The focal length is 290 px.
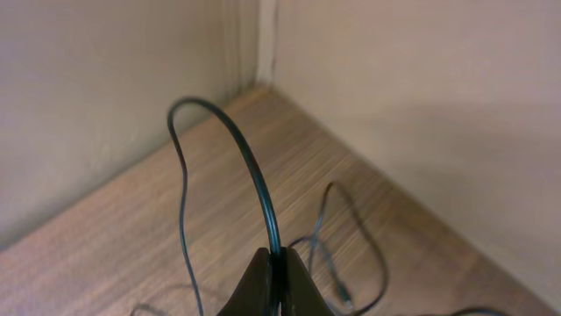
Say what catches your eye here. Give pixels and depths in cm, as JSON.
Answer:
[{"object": "small plug", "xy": [346, 294], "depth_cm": 31.4}]

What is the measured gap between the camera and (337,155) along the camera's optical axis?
1.336ft

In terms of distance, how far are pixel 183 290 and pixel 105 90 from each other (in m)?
0.230

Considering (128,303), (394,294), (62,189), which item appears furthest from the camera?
(62,189)

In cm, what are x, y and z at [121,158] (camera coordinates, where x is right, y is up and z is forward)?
(-20.6, -0.1, 37.2)

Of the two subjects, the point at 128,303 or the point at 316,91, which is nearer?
the point at 128,303

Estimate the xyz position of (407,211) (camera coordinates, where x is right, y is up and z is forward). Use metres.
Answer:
(0.169, -0.070, 0.370)

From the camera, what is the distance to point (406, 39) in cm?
26.1

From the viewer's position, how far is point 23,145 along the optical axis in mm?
273

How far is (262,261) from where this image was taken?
0.264 feet

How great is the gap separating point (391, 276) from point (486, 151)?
0.169 m

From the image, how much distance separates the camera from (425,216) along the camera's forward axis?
367 mm

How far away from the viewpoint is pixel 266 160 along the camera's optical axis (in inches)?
15.60

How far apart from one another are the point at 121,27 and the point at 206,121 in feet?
0.574

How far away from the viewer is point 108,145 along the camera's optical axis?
34.7 centimetres

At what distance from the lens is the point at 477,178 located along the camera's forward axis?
0.953ft

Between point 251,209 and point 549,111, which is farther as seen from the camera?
point 251,209

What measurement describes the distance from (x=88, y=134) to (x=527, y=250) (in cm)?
49.4
